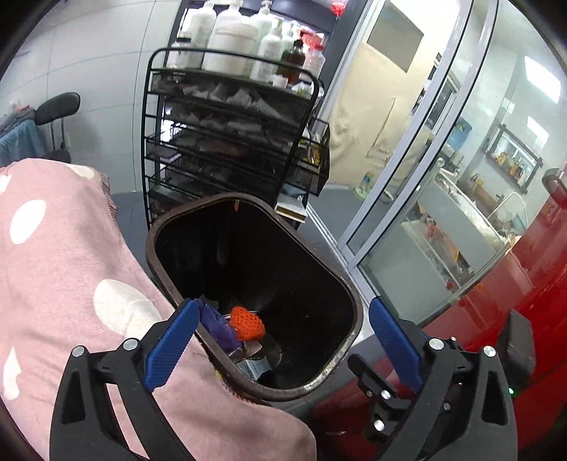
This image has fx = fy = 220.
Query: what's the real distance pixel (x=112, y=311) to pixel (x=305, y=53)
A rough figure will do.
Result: 30 in
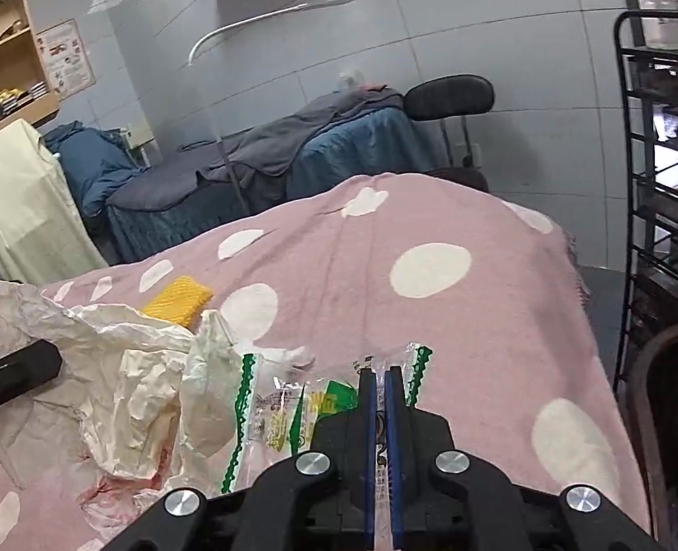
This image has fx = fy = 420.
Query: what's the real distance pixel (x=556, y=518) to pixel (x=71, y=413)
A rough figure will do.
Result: 7 in
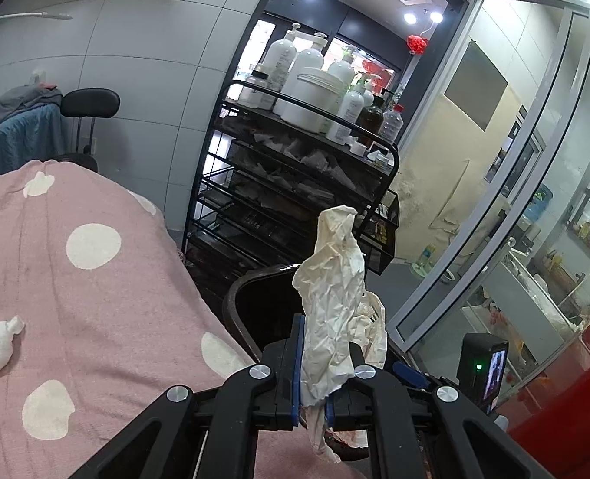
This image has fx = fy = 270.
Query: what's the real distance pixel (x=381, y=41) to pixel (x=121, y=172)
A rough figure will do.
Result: 174 in
